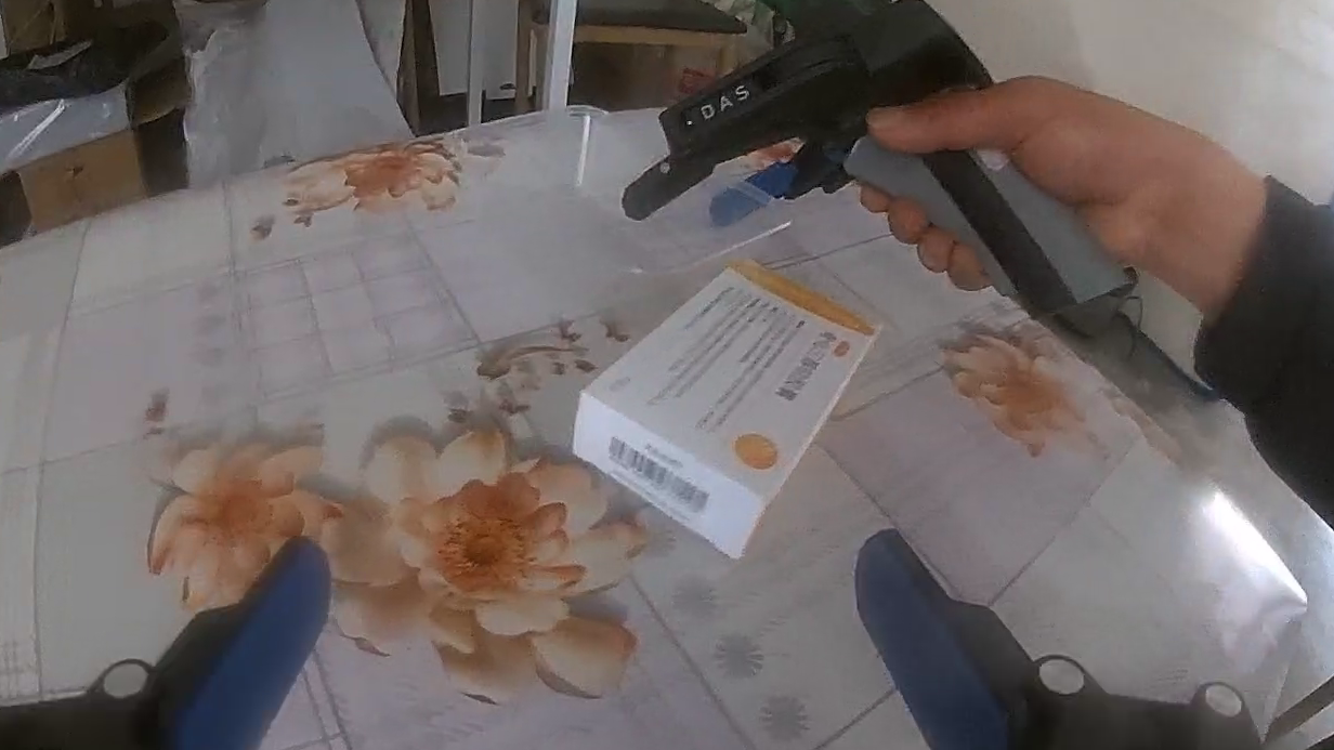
What width must the gripper clear to close on the white-and-orange box?
Answer: 0.070 meters.
